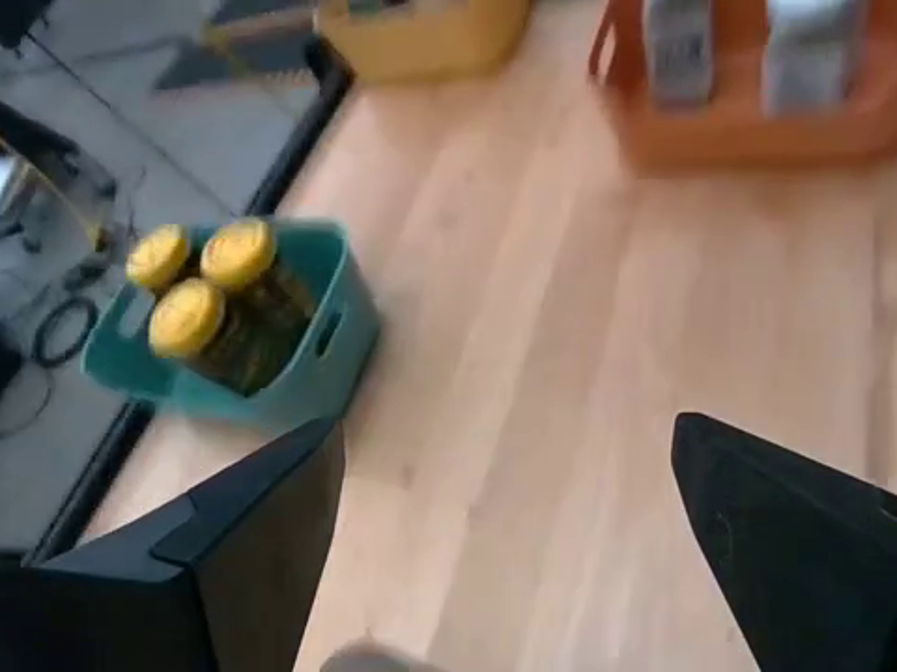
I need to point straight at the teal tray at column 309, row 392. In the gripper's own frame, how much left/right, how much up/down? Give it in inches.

You'd move 3.8 in to the left and 4.2 in down.

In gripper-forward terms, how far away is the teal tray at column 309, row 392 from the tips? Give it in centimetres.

Close to 25.2 cm.

